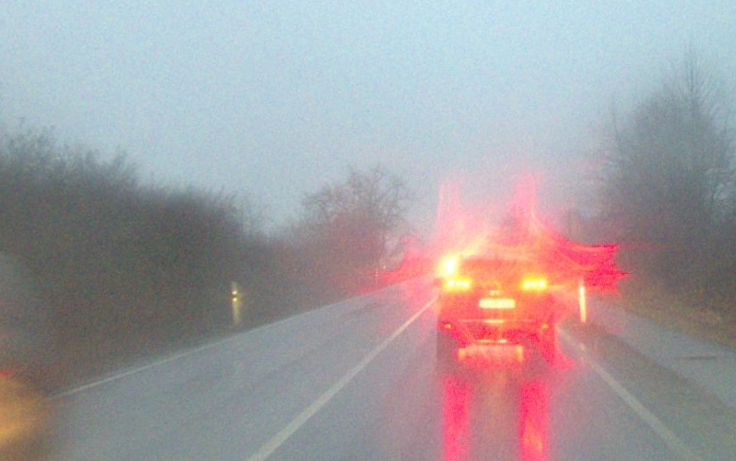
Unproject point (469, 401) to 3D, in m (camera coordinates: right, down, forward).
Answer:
(1.43, 2.28, 21.35)

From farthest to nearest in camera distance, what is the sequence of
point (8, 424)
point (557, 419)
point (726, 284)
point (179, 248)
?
point (179, 248) > point (726, 284) > point (557, 419) > point (8, 424)

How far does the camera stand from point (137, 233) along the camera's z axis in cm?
5044

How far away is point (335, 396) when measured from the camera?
1715 cm

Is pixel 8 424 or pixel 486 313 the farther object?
pixel 486 313

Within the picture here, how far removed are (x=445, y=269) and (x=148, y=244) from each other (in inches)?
1185

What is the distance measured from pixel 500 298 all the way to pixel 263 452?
9863 millimetres

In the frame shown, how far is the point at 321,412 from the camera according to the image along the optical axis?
613 inches

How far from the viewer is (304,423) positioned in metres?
14.2

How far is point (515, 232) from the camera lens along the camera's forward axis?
2137 cm

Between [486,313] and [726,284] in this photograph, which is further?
[726,284]

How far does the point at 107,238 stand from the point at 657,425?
1497 inches

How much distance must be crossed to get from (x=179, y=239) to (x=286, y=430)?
37579 mm

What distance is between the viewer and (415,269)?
21374 mm

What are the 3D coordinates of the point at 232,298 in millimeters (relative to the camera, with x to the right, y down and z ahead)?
(-3241, 1595, 37461)

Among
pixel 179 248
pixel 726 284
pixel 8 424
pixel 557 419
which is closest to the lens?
pixel 8 424

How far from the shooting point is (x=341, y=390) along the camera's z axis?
58.3 ft

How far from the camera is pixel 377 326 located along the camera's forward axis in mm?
21230

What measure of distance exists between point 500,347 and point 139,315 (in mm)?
20798

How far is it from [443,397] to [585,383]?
200 cm

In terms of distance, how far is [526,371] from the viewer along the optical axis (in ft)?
69.9

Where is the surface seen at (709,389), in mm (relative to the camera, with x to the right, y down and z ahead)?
(4447, 1985, 19575)

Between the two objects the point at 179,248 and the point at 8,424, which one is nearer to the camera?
the point at 8,424
